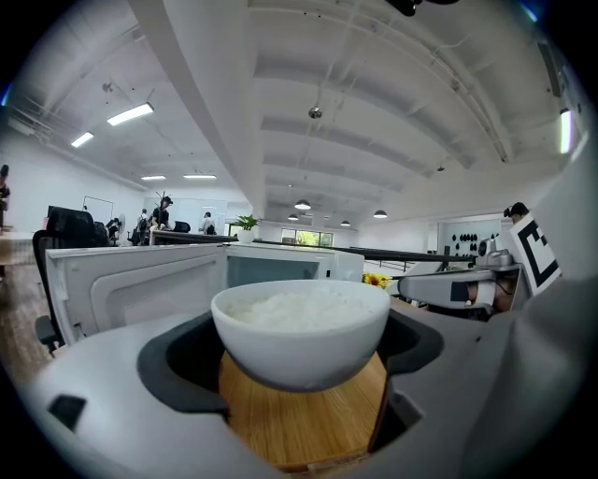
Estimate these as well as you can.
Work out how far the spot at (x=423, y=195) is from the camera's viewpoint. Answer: Around 159.4 inches.
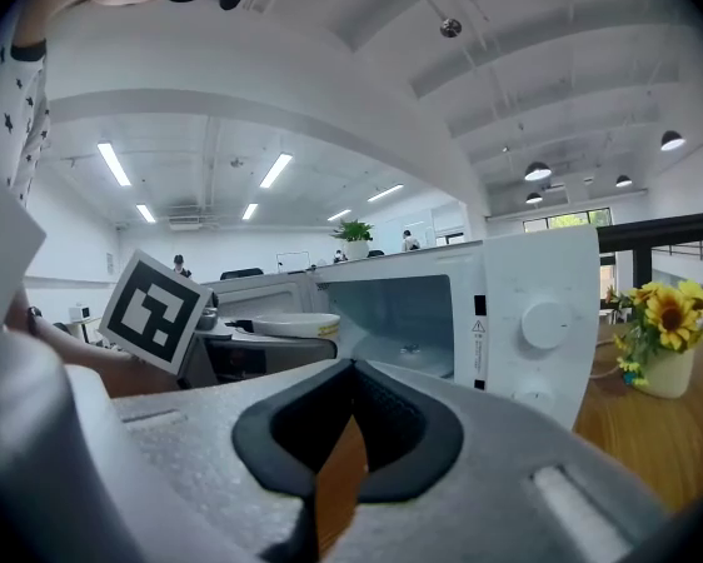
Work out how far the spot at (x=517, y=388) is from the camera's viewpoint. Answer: Around 5.0 inches.
